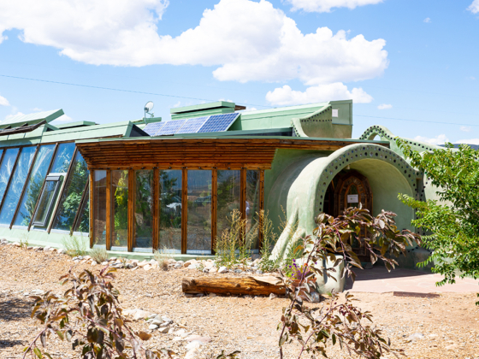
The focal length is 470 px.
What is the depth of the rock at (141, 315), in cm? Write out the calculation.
Endpoints: (133, 314), (149, 314)
True span: about 23.9 cm
Span in the image = 149 - 133 = 16 px
Distance = focal length * true span / span in the image = 470 * 23.9 / 16 = 702.1 cm
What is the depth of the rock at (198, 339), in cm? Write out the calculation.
Endpoints: (185, 338), (211, 340)
True span: about 32.4 cm
Span in the image = sqrt((211 - 185)^2 + (340 - 338)^2) = 26 px
Distance = focal length * true span / span in the image = 470 * 32.4 / 26 = 585.7 cm
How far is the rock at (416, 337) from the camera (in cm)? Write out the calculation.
Endpoints: (407, 339), (423, 334)
True span: about 21.4 cm
Span in the image = sqrt((423 - 407)^2 + (339 - 334)^2) = 17 px
Distance = focal length * true span / span in the image = 470 * 21.4 / 17 = 591.6 cm
